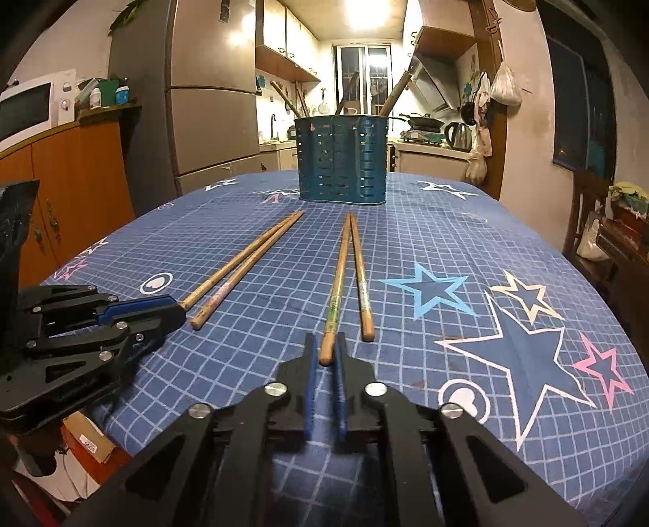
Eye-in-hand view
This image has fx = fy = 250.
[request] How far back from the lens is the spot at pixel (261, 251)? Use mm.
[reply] 231 millimetres.
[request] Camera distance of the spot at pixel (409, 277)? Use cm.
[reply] 19.1 centimetres.
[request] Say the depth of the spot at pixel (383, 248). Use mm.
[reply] 239 millimetres.
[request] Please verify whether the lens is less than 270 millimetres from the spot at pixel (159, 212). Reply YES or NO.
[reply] NO.
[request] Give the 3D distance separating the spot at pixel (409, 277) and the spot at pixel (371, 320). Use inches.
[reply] 2.6 inches.
